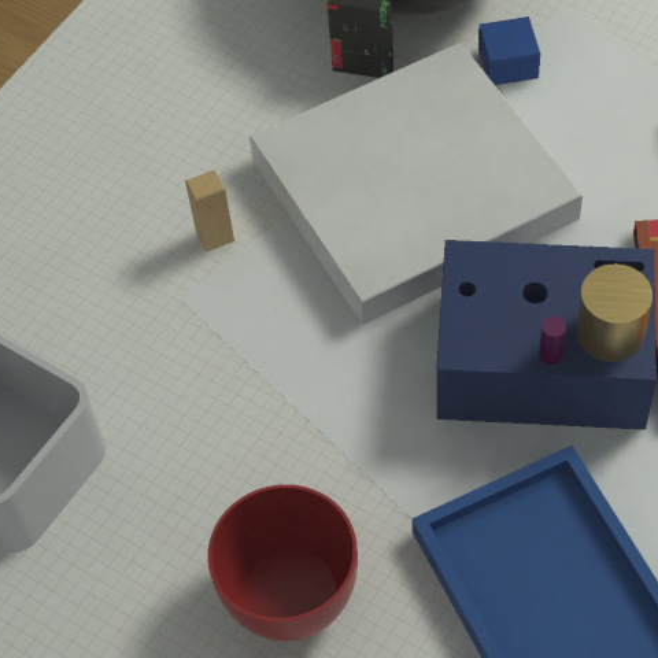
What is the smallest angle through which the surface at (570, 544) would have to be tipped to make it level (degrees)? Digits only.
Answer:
0
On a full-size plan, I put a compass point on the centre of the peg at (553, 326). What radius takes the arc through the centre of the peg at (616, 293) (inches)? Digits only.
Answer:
1.5
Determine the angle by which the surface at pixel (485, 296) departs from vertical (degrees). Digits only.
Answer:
90
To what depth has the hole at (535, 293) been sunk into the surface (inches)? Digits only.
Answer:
0.7
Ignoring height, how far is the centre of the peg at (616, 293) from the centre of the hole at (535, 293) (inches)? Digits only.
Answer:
1.9
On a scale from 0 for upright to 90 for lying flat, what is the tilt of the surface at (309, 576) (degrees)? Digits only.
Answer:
90
